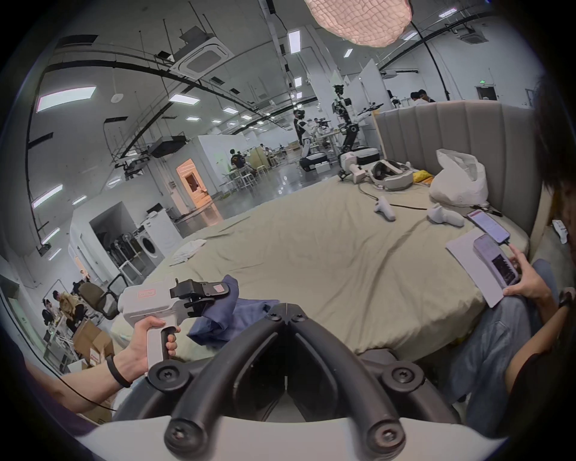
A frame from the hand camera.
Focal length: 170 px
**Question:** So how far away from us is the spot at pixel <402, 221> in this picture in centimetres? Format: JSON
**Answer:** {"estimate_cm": 48.5}

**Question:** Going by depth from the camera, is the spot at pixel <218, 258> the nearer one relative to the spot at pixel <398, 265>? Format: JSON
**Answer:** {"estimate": false}

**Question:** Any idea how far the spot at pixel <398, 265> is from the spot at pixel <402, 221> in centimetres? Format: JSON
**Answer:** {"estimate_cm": 20.4}

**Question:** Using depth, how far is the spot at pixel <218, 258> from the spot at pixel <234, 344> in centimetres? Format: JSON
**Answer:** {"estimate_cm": 78.5}

